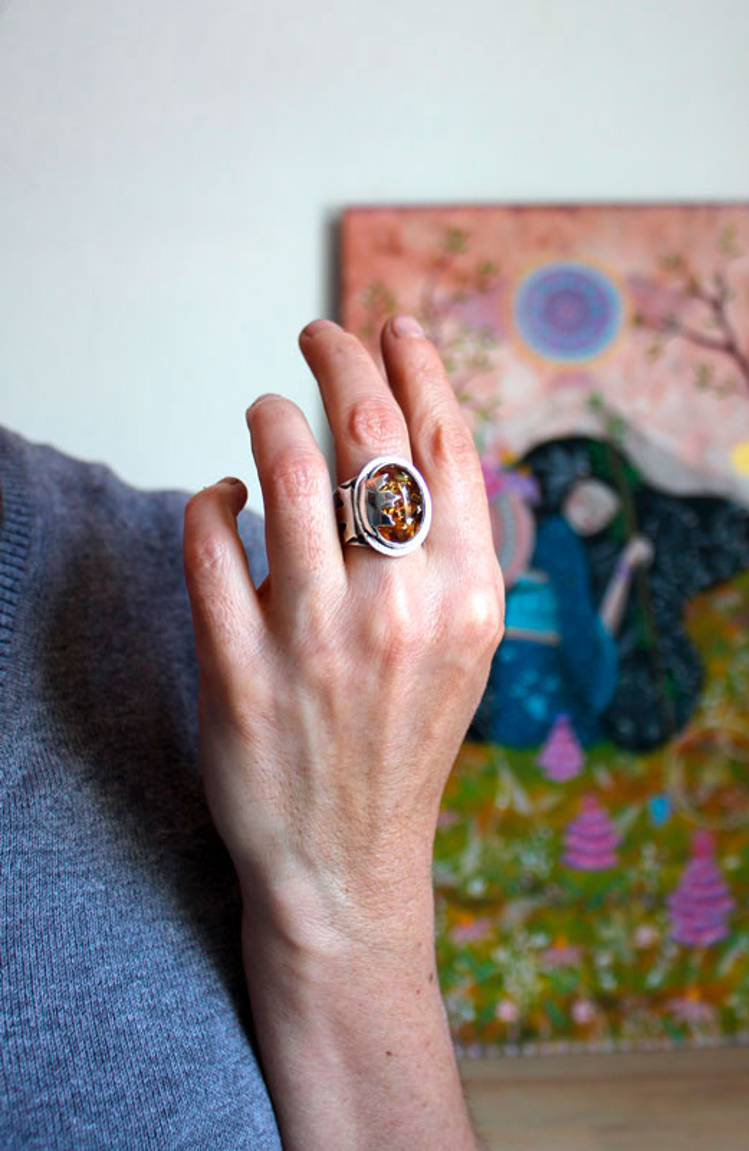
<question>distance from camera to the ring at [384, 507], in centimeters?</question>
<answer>Approx. 33.8cm</answer>
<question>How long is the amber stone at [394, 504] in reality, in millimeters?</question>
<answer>Approx. 21mm</answer>
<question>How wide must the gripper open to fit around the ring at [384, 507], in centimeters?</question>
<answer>Approx. 2.4cm</answer>
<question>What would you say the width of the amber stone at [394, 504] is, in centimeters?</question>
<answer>Approx. 1.5cm</answer>
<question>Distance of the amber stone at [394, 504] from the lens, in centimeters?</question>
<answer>Approx. 34.0cm</answer>
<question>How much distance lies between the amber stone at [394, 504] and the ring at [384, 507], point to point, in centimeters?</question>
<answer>Approx. 0.3cm</answer>
